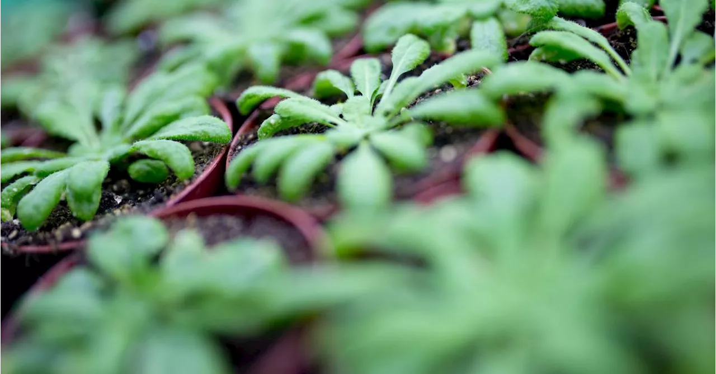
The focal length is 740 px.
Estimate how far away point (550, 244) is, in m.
0.156
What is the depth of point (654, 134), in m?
0.166
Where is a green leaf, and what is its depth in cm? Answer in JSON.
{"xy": [571, 184], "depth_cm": 15.6}
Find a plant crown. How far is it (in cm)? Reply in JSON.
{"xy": [362, 124], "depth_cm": 20.7}
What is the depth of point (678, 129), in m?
0.163
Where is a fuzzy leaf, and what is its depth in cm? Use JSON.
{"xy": [460, 109], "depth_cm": 18.7}
